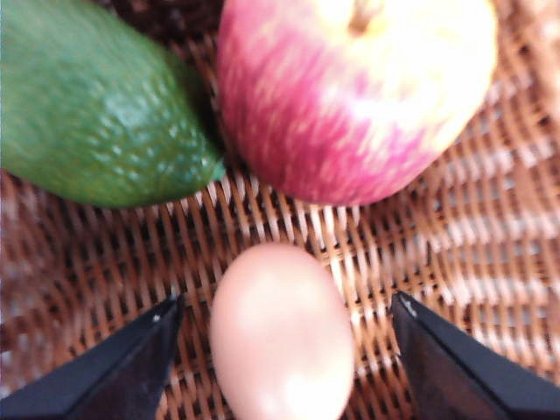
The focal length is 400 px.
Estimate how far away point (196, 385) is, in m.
0.145
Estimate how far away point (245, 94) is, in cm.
9.1
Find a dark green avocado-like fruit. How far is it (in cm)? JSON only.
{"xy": [108, 126], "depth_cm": 9.6}
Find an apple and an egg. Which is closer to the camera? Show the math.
Apple: pixel (345, 94), depth: about 8.2 cm
Egg: pixel (283, 345), depth: about 11.0 cm
Compare the depths: 8.2 < 11.0
Closer: apple
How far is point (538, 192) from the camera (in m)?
0.119
